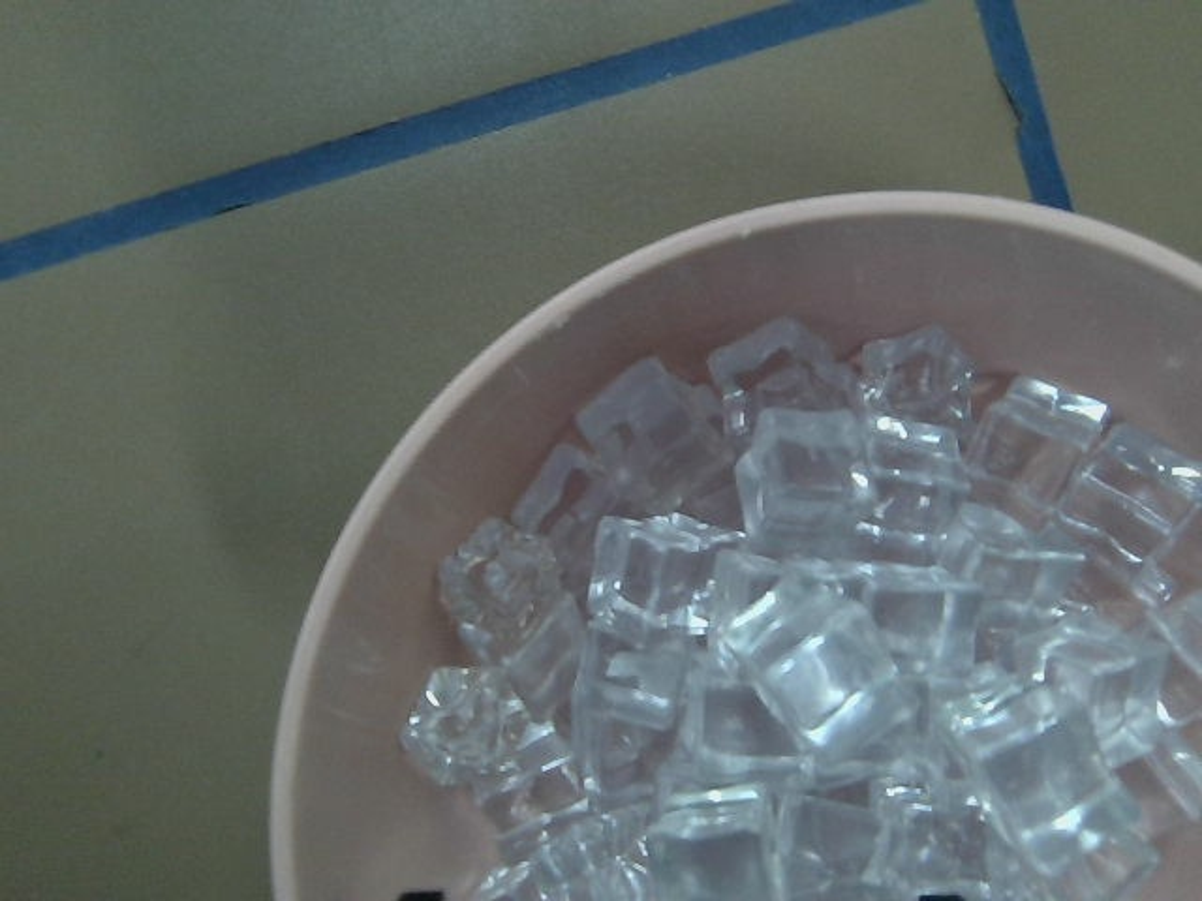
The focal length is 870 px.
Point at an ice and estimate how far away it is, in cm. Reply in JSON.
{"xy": [802, 477], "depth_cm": 17.5}
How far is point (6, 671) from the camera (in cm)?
23.4
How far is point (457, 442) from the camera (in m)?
0.14
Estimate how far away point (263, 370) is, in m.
0.23
